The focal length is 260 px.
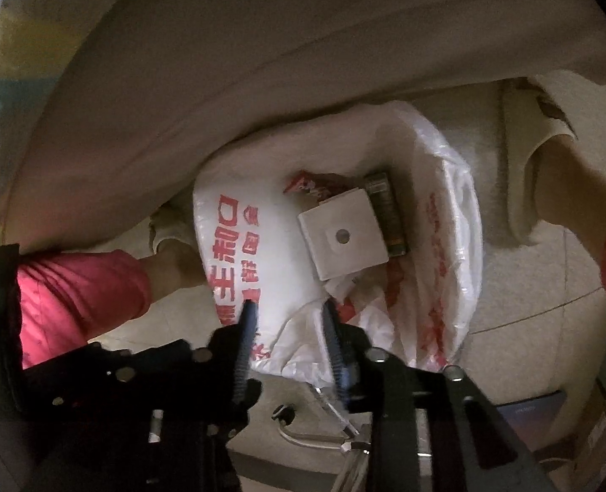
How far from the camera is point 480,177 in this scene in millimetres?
309

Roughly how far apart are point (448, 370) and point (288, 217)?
30.0 centimetres

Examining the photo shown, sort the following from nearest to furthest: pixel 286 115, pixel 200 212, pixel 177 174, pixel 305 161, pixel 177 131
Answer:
pixel 177 131 < pixel 286 115 < pixel 177 174 < pixel 200 212 < pixel 305 161

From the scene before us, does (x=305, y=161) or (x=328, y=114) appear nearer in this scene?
(x=328, y=114)

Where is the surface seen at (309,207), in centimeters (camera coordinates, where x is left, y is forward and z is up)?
(-0.9, 36.7, 5.5)

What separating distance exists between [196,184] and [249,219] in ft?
0.27

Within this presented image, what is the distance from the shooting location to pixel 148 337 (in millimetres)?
742

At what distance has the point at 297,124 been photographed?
0.589 feet

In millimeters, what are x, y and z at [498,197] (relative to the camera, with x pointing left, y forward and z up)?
(-294, 302, 71)

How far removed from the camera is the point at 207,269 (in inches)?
9.58

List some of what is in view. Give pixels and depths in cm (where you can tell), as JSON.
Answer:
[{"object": "bag", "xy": [248, 235], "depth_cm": 29.1}, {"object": "cardboard box", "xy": [596, 442]}]

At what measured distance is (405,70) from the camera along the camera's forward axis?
0.12 m

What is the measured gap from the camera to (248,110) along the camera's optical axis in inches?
5.33

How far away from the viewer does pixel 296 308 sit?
0.33 metres

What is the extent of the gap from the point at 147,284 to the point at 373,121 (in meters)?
0.35

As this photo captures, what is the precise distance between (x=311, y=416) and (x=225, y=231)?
20.20 inches

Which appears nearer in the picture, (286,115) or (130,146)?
(130,146)

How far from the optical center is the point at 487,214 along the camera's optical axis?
0.32 metres
